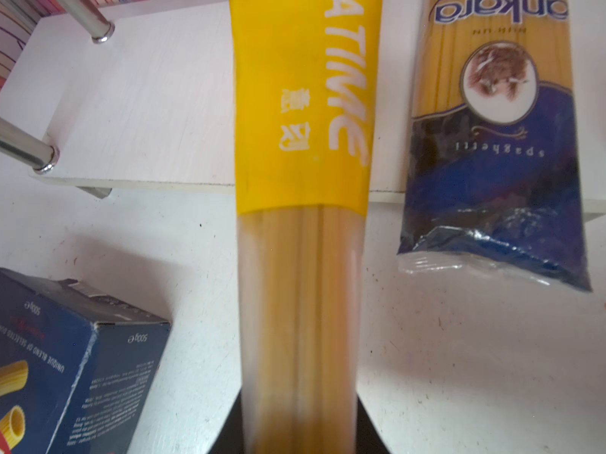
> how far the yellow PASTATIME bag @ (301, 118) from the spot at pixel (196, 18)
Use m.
0.280
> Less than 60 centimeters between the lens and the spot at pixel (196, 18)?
Yes.
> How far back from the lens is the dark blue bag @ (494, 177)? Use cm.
13.4
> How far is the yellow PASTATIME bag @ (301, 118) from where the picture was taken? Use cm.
7.6
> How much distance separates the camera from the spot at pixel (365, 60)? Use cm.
8.9
